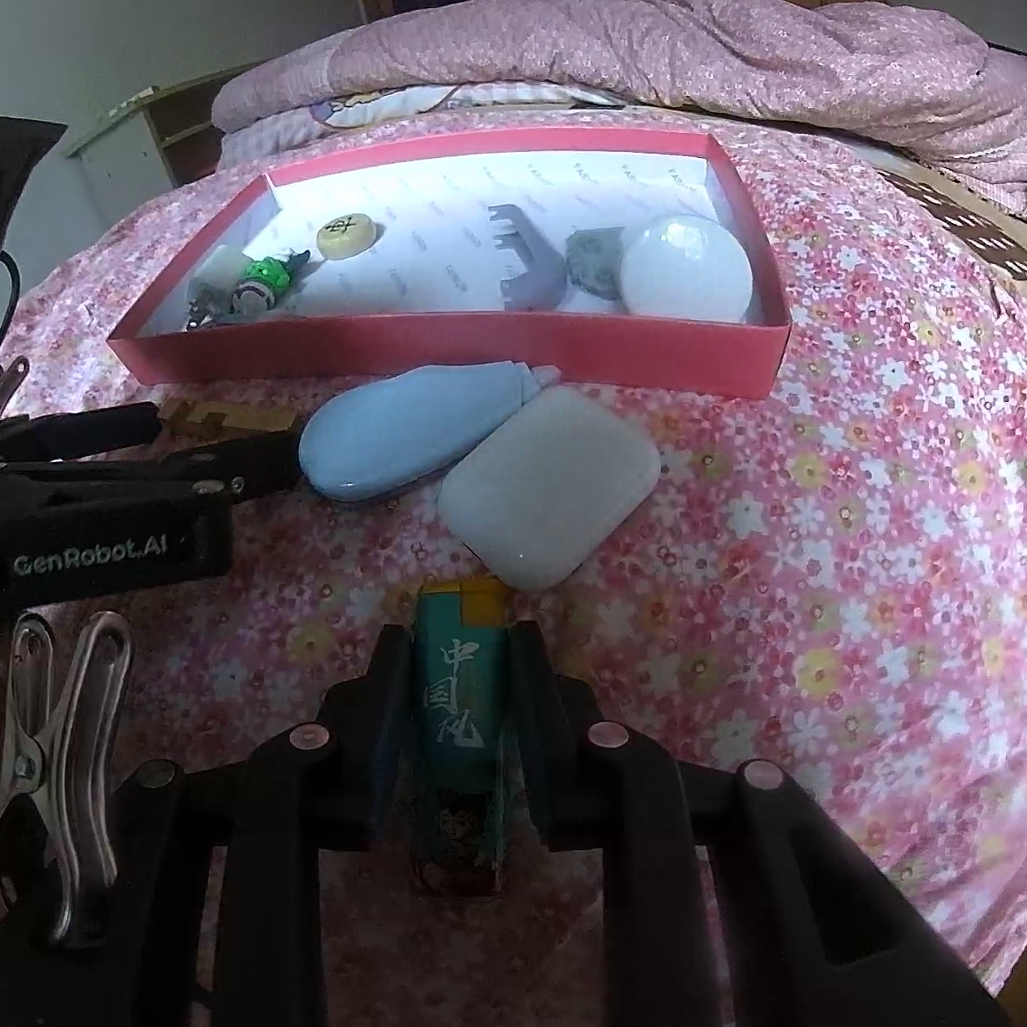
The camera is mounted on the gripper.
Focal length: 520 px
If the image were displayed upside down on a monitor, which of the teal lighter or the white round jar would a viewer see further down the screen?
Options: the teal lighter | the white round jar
the white round jar
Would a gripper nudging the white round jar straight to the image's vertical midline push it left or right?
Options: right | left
left
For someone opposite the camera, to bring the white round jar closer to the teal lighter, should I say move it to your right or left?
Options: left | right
right
